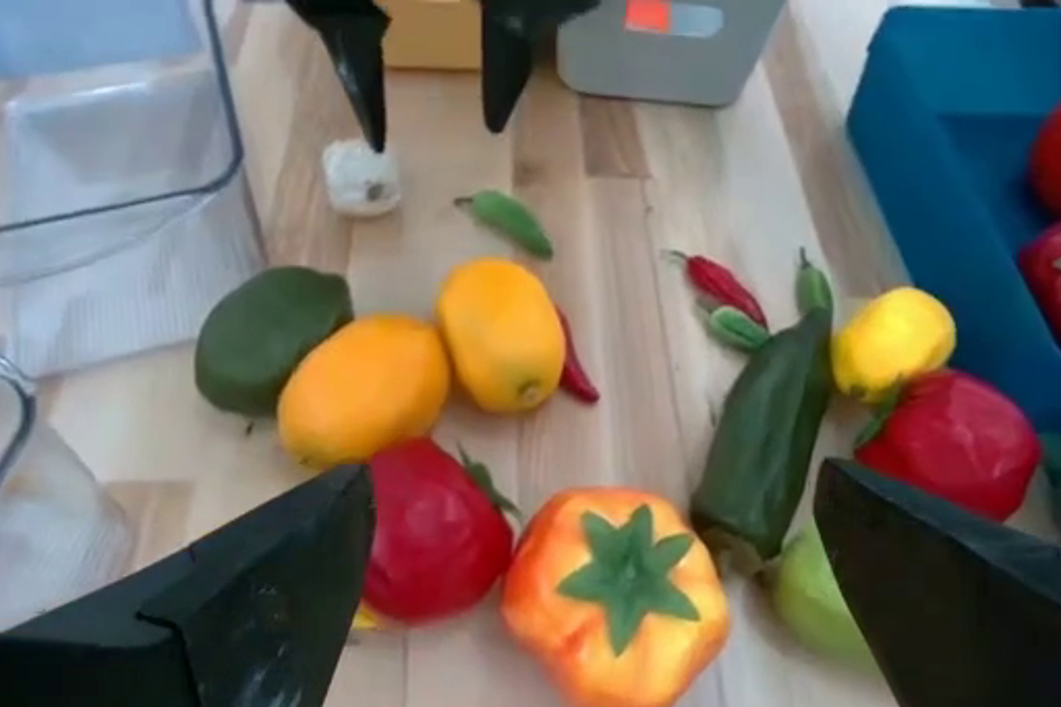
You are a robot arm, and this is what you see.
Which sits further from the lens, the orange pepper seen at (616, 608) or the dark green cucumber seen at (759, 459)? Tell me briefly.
The dark green cucumber.
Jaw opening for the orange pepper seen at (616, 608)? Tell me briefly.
6.4 centimetres or so.
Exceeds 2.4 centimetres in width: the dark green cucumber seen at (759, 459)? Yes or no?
Yes.
